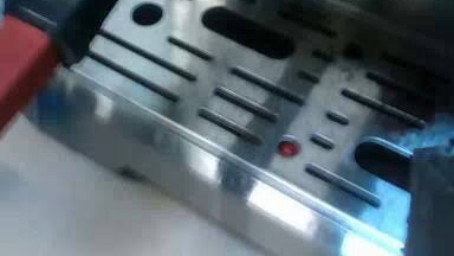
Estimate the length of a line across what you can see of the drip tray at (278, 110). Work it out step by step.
Real size ≈ 13.5 cm
Edge pixels: (224, 224), (344, 9)
Size in pixels = √((344 - 224)² + (224 - 9)²) = 246 px
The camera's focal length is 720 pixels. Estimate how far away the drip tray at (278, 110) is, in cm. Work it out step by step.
Depth = focal length · real size / size in pixels = 720 · 13.5 / 246 = 39.5 cm
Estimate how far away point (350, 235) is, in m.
0.32
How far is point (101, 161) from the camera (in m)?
0.41
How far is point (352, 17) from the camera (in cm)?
39.5
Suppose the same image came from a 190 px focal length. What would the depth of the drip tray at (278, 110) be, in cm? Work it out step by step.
Depth = focal length · real size / size in pixels = 190 · 13.5 / 246 = 10.4 cm
